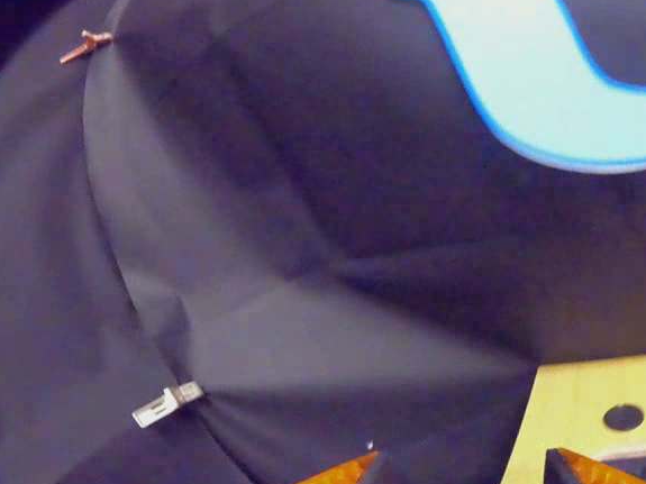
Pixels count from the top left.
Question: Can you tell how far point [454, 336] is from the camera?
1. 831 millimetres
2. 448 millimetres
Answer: 2. 448 millimetres

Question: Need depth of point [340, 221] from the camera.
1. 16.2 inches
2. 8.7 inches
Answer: 1. 16.2 inches

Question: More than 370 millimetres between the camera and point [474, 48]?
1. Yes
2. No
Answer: 2. No

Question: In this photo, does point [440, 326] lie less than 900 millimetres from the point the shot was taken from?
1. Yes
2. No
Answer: 1. Yes

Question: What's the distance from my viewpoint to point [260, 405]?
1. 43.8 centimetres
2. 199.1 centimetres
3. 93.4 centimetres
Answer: 1. 43.8 centimetres

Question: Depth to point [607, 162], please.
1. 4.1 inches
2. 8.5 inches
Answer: 2. 8.5 inches

